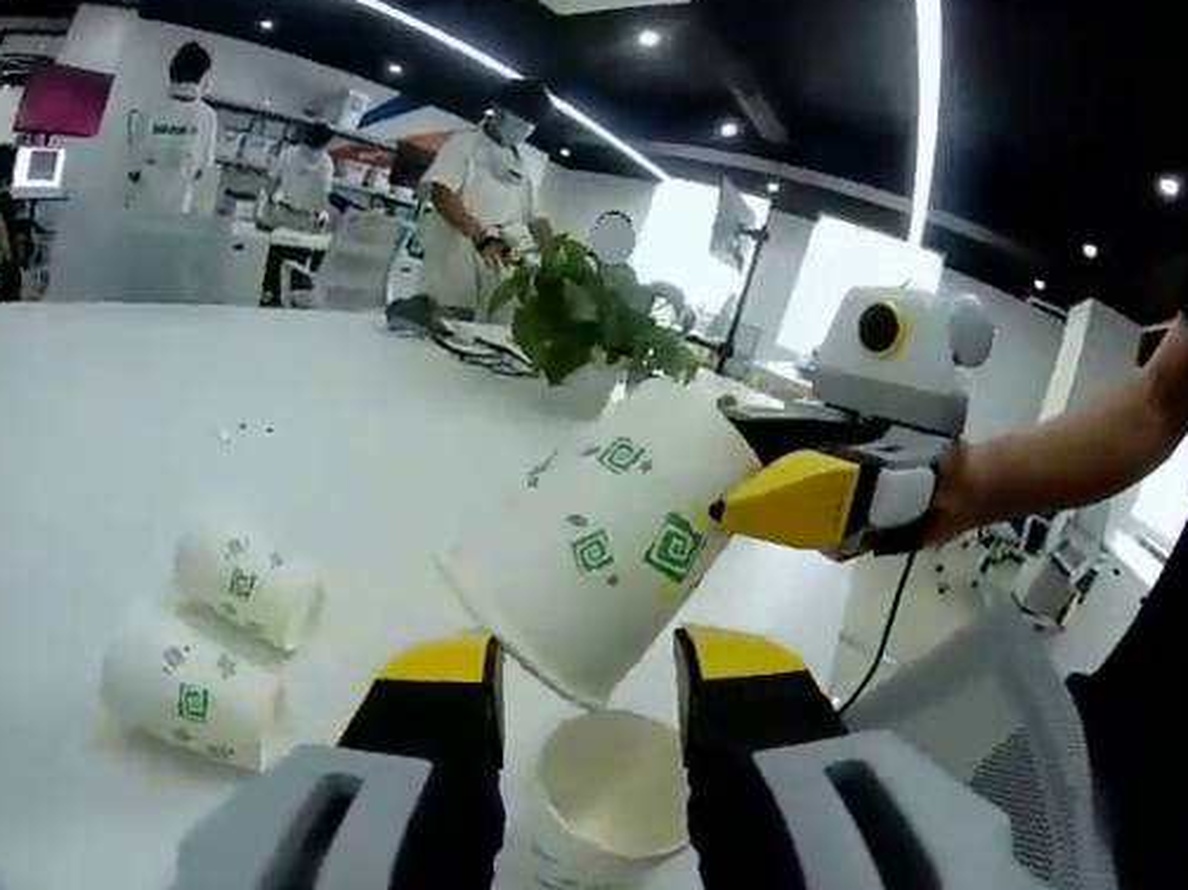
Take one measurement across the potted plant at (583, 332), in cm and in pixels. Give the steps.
True size ≈ 37.1 cm
Edge pixels: (497, 290), (684, 381)
Size in pixels = √((684 - 497)² + (381 - 290)²) = 208 px
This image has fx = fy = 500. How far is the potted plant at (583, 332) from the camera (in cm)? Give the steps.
Distance from the camera = focal length × true size / size in pixels = 500 × 37.1 / 208 = 89.2 cm
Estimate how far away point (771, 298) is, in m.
5.53
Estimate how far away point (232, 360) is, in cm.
62.8
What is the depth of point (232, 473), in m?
0.39
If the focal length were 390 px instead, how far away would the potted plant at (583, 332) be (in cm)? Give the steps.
Distance from the camera = focal length × true size / size in pixels = 390 × 37.1 / 208 = 69.6 cm
